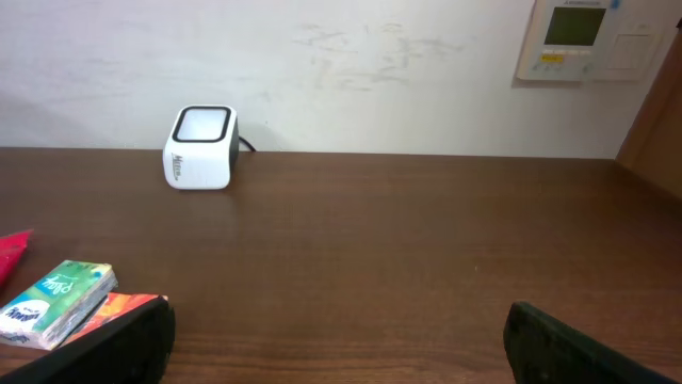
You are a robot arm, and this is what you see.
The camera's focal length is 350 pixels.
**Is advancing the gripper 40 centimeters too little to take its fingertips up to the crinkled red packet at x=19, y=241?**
No

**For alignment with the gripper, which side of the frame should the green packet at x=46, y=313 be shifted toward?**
right

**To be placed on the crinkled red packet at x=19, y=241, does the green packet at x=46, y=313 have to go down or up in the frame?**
up

